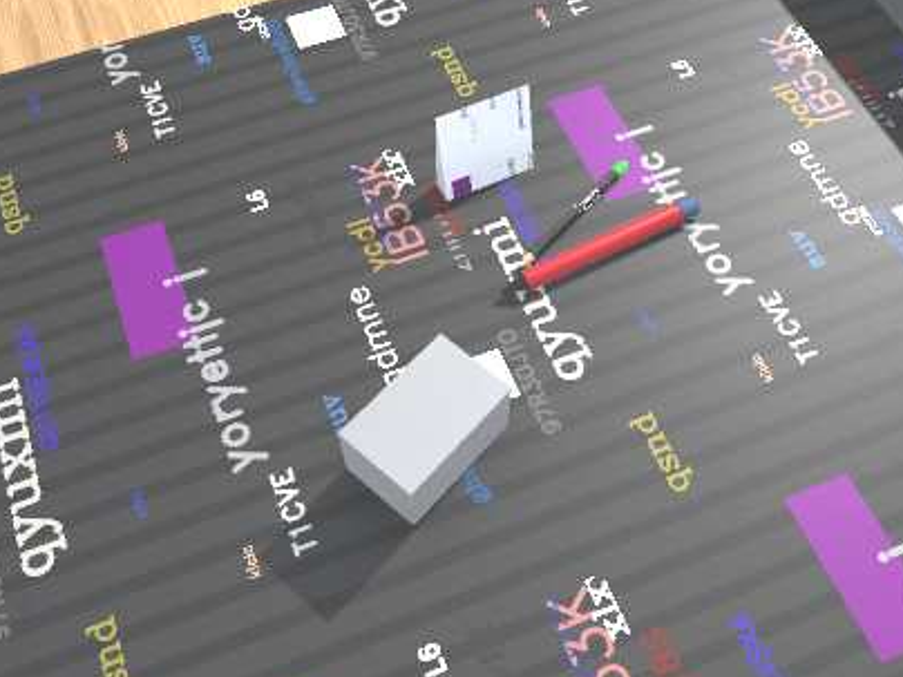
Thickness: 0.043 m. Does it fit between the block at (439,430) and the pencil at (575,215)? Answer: yes
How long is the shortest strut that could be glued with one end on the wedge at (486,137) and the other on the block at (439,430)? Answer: 0.128 m
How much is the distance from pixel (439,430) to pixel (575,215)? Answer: 0.195 m
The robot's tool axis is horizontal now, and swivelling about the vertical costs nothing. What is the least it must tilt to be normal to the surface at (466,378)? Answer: 90 degrees
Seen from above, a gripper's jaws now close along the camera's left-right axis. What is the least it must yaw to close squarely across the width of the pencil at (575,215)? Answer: 42 degrees
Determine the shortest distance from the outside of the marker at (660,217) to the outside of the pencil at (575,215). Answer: 0.005 m
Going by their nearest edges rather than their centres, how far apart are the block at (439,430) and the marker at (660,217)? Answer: 0.064 m
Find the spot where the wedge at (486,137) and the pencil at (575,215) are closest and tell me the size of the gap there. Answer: 0.042 m
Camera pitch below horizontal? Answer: 61 degrees
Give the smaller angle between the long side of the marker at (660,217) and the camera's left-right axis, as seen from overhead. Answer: 28 degrees
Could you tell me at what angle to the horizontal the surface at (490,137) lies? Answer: 76 degrees
